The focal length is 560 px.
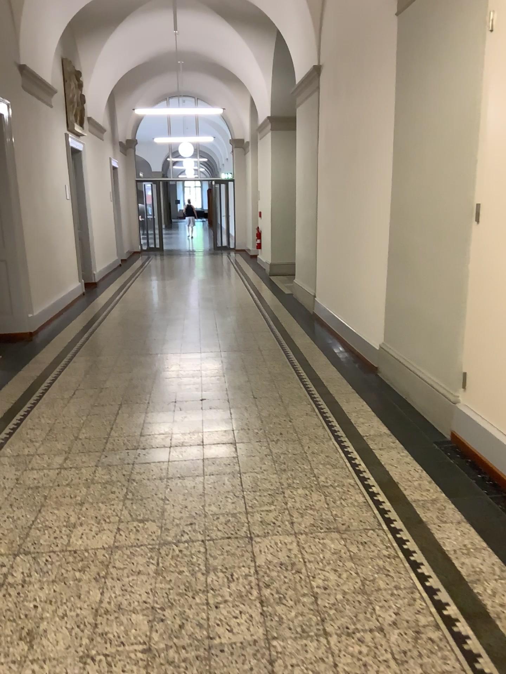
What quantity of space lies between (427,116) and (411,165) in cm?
41

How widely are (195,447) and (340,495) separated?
0.98 metres

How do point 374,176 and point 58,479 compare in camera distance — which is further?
point 374,176

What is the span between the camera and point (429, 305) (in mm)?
3785

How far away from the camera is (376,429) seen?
3.64 meters

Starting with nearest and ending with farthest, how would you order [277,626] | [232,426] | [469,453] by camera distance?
[277,626] < [469,453] < [232,426]

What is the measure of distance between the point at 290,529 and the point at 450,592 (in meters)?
0.73

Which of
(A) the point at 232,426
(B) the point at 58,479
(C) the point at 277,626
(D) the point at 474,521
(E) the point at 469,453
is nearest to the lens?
(C) the point at 277,626

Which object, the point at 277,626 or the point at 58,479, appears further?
the point at 58,479

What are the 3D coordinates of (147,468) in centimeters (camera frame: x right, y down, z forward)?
(-60, 75, 313)

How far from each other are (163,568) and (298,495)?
830mm

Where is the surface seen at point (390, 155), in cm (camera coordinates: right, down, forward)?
(107, -142, 442)

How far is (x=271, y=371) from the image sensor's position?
4.89 metres

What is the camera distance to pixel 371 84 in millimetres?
4625

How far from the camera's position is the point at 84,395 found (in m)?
4.36

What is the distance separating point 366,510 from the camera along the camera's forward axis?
8.82 feet

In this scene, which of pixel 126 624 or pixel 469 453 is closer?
pixel 126 624

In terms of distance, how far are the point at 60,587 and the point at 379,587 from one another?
4.07 ft

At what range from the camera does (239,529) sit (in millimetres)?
2547

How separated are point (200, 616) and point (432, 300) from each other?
8.32 ft

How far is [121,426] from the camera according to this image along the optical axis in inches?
147

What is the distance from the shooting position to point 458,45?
322 cm

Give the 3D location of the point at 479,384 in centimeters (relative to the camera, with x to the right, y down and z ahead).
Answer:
(129, 28, 321)
